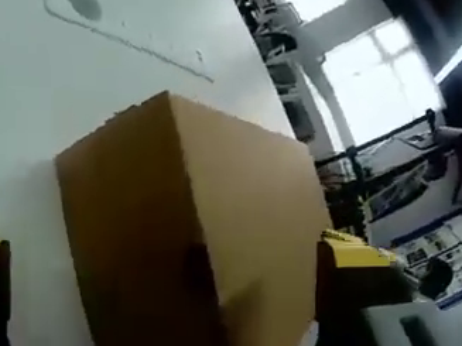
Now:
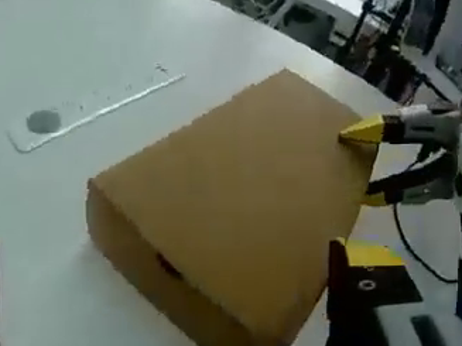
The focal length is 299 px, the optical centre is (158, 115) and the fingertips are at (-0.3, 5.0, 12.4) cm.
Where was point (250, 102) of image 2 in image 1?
[264, 140]
